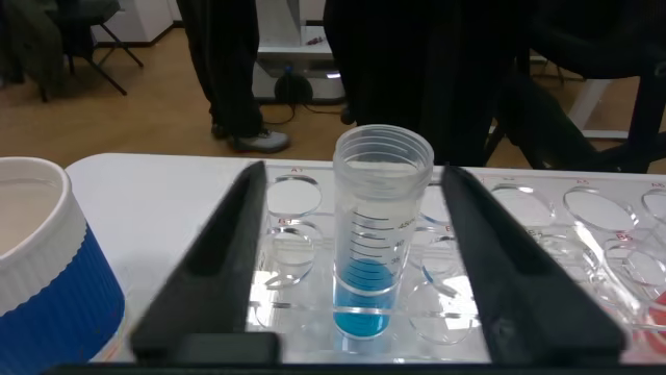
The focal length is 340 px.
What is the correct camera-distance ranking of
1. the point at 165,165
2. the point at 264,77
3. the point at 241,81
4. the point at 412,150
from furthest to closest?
1. the point at 264,77
2. the point at 241,81
3. the point at 165,165
4. the point at 412,150

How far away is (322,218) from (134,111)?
1882 millimetres

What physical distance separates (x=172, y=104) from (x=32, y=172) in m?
1.88

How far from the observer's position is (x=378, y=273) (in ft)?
0.42

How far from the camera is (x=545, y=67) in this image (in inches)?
86.03

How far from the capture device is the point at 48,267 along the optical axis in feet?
0.42

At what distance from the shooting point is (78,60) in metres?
2.26

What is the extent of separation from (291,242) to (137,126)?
1.75m

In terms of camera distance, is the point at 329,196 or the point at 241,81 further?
the point at 241,81

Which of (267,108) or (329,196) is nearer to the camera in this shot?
(329,196)

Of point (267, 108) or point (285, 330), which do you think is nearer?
point (285, 330)

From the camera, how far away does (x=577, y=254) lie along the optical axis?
0.724 ft

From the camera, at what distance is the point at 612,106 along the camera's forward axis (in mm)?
1771

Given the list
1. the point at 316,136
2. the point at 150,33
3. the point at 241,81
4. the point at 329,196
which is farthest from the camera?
the point at 150,33

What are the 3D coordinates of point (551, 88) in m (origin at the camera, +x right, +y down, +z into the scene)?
(1.330, -0.581, 1.971)

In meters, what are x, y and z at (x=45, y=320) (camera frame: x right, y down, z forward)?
(-0.115, 0.055, 0.135)

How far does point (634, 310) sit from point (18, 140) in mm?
2166

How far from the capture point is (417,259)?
0.21 m

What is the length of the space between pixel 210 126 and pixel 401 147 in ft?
5.57

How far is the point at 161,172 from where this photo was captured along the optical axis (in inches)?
11.41

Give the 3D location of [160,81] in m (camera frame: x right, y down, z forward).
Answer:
(-1.013, -0.638, 2.041)

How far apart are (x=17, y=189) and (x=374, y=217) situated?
0.552 ft

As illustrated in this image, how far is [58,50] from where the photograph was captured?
5.466 ft
